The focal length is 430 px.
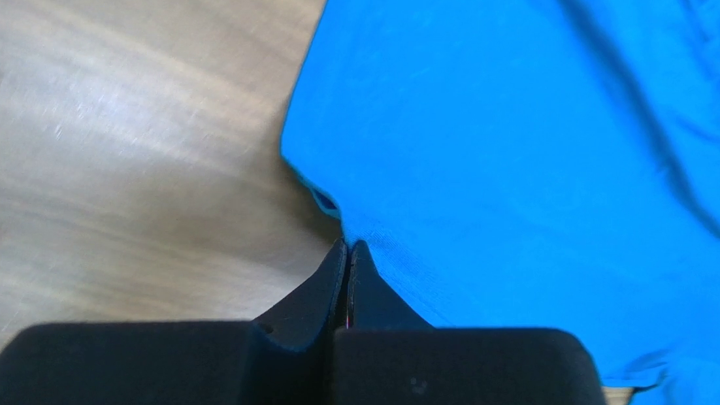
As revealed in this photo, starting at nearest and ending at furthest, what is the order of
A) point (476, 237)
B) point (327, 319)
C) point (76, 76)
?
1. point (327, 319)
2. point (76, 76)
3. point (476, 237)

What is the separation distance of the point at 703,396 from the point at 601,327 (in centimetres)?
20.8

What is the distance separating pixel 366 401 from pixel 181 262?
0.189 meters

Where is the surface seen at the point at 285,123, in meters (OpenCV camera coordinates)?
(-0.038, -0.040, 0.217)

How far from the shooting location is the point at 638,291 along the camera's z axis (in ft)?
1.209

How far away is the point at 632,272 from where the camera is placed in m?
0.362

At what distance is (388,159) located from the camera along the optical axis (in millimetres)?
246

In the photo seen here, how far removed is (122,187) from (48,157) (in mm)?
29

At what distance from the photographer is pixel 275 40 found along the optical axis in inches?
8.37

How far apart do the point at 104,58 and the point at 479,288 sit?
0.247 metres

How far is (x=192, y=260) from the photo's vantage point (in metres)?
0.202

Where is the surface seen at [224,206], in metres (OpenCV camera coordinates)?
(-0.066, 0.002, 0.207)

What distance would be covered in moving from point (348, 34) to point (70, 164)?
14.6 centimetres

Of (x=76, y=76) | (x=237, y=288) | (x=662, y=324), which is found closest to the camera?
(x=76, y=76)

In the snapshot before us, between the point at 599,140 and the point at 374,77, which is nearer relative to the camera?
the point at 374,77

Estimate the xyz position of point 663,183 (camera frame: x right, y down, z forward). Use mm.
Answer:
(274, -17, 374)

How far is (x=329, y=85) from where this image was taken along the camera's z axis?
226 mm

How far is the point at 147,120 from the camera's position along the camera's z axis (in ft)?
0.621

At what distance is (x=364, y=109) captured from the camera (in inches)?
9.33

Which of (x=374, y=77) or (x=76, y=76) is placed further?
(x=374, y=77)

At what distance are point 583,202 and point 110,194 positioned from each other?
1.031 feet

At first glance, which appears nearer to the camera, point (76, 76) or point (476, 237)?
point (76, 76)

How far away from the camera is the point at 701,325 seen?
425mm
